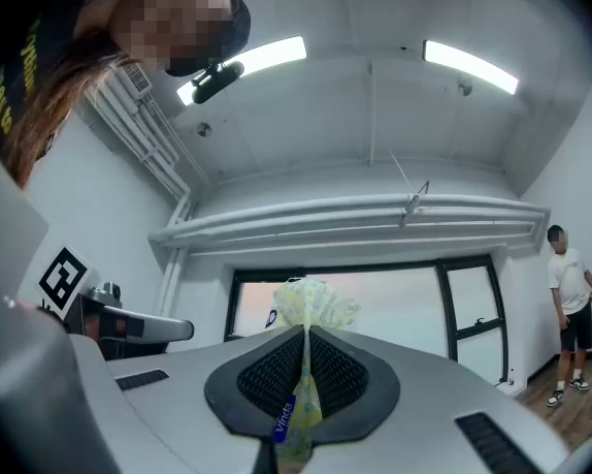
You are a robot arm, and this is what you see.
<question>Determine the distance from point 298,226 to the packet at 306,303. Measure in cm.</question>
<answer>133.3cm</answer>
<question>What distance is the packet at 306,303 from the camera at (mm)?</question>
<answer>113mm</answer>
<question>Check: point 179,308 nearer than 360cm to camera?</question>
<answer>Yes</answer>
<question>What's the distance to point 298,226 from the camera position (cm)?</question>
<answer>143.7cm</answer>
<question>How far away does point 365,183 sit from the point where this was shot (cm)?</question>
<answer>178.4cm</answer>
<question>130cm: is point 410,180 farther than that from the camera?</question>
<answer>Yes</answer>
